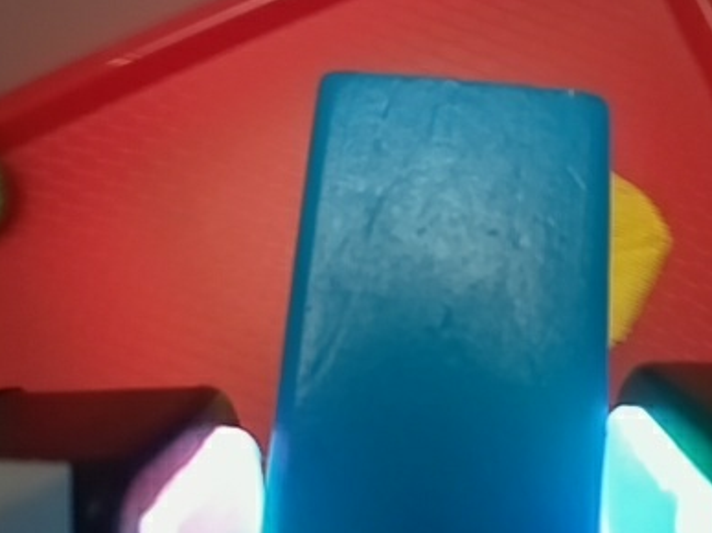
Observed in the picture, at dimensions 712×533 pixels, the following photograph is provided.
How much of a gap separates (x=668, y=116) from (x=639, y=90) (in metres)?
0.019

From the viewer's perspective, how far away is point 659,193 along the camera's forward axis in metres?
0.280

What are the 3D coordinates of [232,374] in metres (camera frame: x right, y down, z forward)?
(-0.056, 0.049, 0.285)

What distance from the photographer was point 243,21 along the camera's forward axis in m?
0.277

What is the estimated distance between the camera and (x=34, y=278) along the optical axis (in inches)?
11.24

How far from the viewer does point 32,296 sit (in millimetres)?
286

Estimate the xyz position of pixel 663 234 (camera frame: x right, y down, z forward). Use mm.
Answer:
(141, -14, 268)

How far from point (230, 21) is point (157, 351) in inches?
6.14

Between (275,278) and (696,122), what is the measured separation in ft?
0.715

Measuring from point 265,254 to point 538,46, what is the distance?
0.163m

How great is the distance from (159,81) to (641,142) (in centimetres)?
23.2

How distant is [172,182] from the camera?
0.284 meters

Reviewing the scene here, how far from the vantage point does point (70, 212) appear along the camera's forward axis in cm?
28.4

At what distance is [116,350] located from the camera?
11.26 inches

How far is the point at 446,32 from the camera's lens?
0.280 m

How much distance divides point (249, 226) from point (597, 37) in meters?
0.191

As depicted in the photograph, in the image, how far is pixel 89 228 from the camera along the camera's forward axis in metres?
0.285

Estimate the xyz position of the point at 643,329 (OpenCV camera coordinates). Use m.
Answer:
(0.136, 0.031, 0.281)
